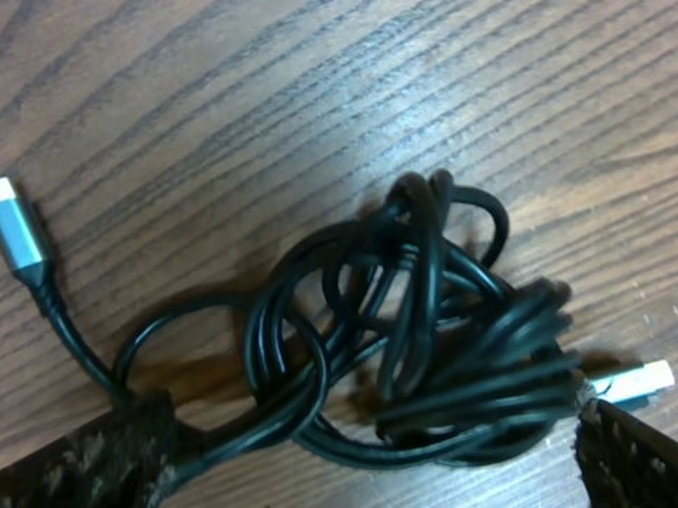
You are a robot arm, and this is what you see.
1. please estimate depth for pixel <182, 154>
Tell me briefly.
Maybe 6.0 in.
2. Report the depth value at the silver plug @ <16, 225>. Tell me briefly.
Roughly 5.6 in.
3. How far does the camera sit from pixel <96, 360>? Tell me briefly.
Somewhere near 5.8 in.
